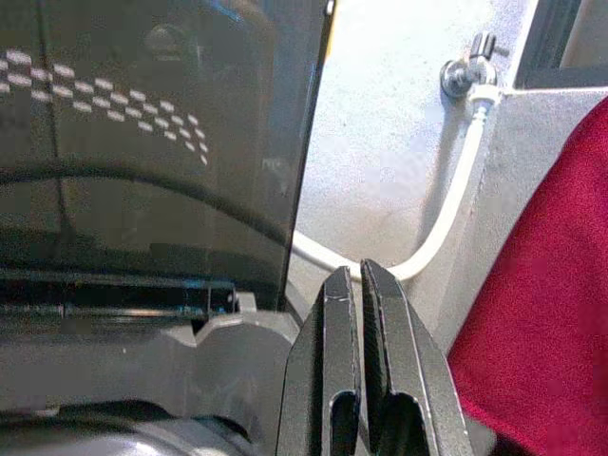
How far from the camera would you say pixel column 412, row 159 is?
=> Around 63.1 centimetres.
what depth is pixel column 263, row 52 at
=> Around 27.6 centimetres.
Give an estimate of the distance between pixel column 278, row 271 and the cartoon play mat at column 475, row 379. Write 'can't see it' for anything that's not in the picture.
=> can't see it
Please estimate how far pixel column 205, row 215 lies from the white hose at column 447, row 218. Write 'can't see it' for anything that's not in the picture.
=> Around 41.1 centimetres.
Tell me how far it is between pixel column 159, row 363 and the metal tap at column 466, row 70. Write 'can't see it' for anything that's not in the picture.
=> Around 60.2 centimetres.
